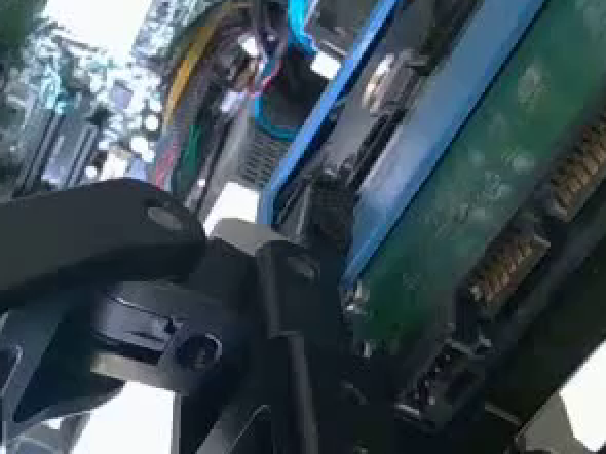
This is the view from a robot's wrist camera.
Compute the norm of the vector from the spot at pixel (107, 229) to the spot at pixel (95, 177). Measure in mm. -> 373
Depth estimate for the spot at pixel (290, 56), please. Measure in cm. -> 35.2
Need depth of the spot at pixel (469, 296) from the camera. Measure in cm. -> 10.3
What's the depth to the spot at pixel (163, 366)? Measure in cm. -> 10.7
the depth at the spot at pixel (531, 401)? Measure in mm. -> 104
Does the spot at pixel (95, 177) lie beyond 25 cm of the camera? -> yes
